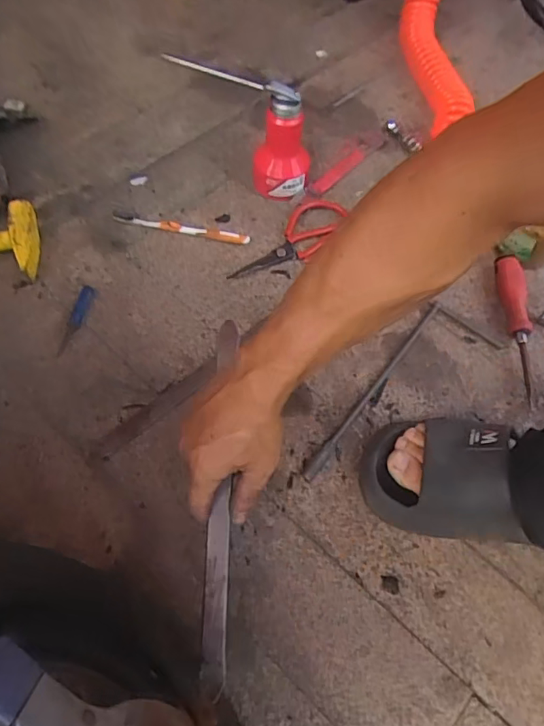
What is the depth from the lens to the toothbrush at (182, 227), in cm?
68.5
